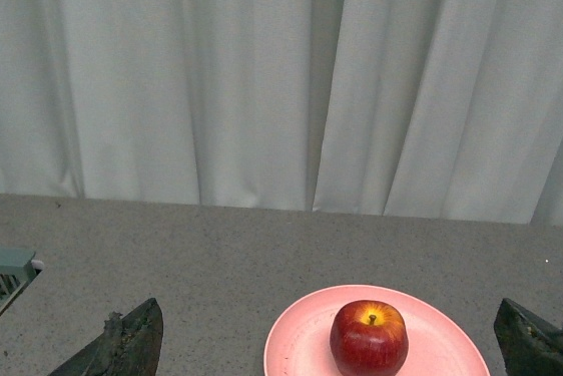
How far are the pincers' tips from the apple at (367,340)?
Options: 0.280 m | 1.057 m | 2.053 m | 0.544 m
0.280 m
